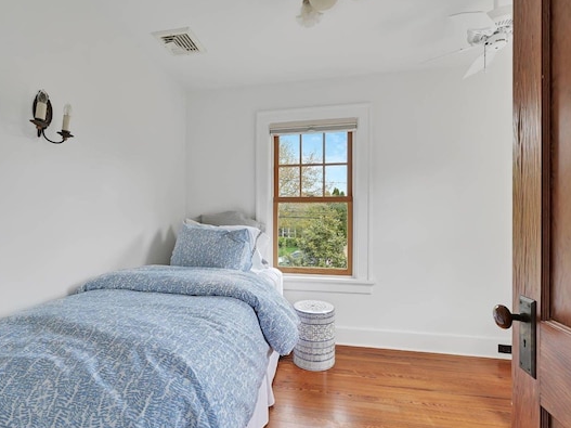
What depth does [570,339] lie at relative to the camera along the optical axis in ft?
1.77

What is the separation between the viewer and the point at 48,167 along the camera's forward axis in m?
1.43

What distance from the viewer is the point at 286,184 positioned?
281 cm

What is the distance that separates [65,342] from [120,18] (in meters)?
2.03

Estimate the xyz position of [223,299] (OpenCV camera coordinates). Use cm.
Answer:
(-32, 44, 145)

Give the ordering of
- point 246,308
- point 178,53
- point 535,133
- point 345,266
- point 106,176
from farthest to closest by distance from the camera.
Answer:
point 345,266
point 178,53
point 106,176
point 246,308
point 535,133

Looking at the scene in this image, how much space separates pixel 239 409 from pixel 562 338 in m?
0.87

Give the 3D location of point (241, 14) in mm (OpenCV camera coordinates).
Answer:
(-296, -1300, 1852)

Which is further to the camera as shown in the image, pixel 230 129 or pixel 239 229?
pixel 230 129

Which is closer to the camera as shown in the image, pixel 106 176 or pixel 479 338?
pixel 106 176

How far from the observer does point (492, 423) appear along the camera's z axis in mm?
1660

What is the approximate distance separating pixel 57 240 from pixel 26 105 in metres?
0.70

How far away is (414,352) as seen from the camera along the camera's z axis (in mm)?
2478

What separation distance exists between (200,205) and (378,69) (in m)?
2.07

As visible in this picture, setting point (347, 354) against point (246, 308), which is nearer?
point (246, 308)

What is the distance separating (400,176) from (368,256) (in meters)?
0.76

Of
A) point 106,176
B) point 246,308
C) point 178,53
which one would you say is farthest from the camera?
point 178,53

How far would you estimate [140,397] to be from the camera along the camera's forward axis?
2.32 ft

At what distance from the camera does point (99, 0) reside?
5.63 ft

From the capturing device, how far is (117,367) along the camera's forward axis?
80 centimetres

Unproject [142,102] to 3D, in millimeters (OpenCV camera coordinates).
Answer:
(-1148, -891, 2213)

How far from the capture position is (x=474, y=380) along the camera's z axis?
208 cm

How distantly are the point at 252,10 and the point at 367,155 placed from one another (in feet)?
4.74
